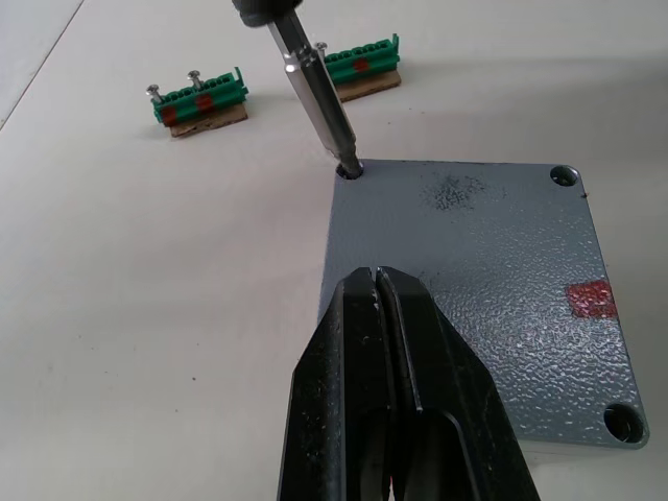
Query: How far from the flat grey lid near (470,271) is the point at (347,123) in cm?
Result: 5.2 cm
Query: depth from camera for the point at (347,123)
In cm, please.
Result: 11.1 cm
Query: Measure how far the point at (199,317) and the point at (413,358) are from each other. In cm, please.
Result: 12.1 cm
